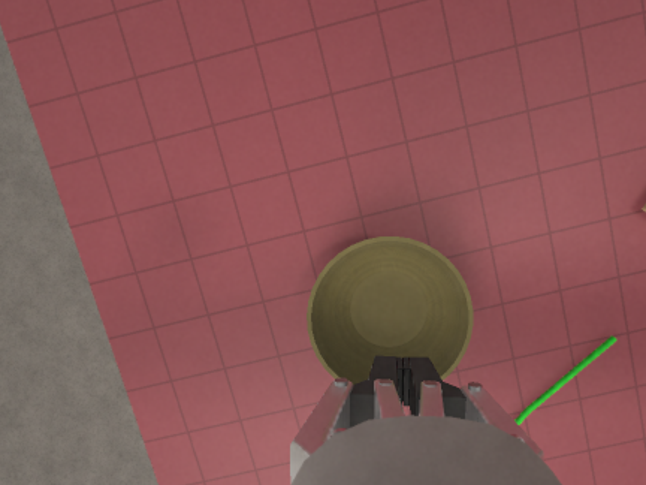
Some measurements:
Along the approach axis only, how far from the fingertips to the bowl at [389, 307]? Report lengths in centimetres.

Approximately 12.7cm.

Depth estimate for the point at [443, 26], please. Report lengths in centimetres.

Approximately 27.1cm.

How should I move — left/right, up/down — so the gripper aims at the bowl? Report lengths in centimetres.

Left 0.3cm / up 0.4cm.

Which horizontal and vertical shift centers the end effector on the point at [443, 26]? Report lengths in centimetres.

Right 3.4cm / up 20.3cm.

